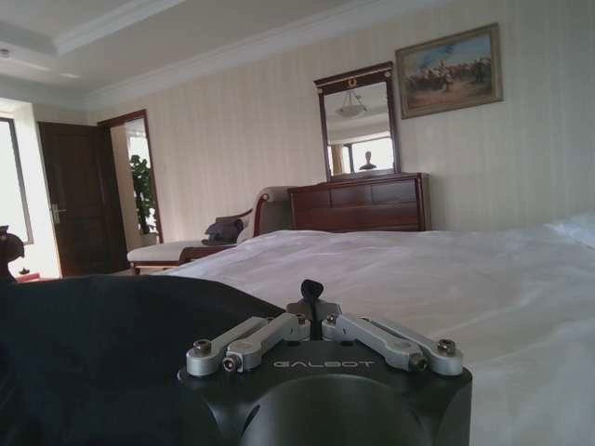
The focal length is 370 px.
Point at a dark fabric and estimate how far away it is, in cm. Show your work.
Location: (224, 231)
Opposite edges: (206, 230), (241, 230)
Span in the image = 241 - 206 = 35 px
Physical span ≈ 36.9 cm
Distance from the camera = focal length × physical span / span in the image = 370 × 36.9 / 35 = 390.1 cm
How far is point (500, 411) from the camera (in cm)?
29.9
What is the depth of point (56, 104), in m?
4.525
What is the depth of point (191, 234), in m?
4.505
